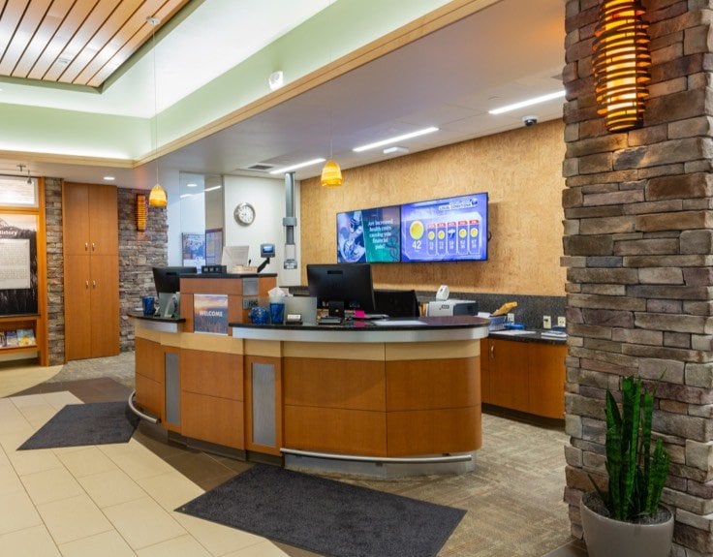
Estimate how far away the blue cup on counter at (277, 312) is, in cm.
418.4
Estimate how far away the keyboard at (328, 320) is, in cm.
431.6
